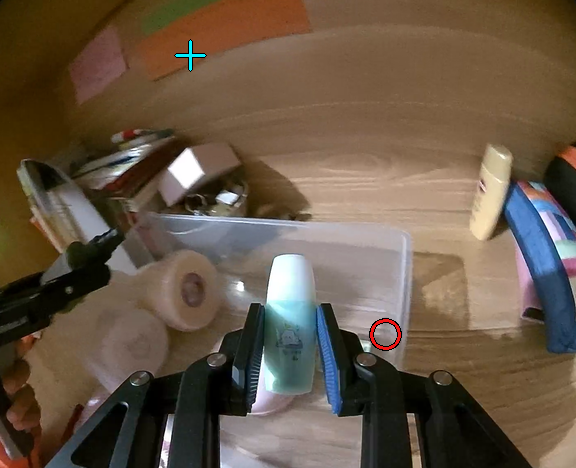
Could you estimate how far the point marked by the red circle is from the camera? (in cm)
17.4 centimetres
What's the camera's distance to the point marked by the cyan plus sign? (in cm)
22.0 centimetres
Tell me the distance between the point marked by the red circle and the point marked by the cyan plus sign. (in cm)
33.8 centimetres
